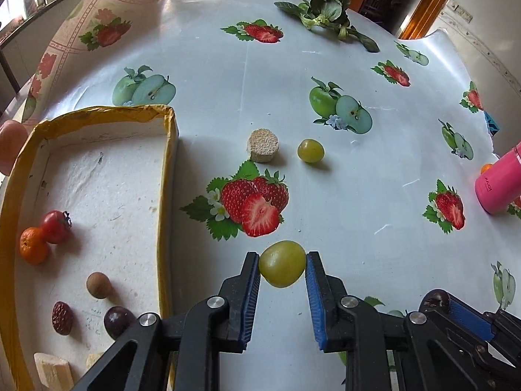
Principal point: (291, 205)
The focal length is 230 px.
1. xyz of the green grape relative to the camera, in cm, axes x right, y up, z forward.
(0.0, -3.1, 10.8)
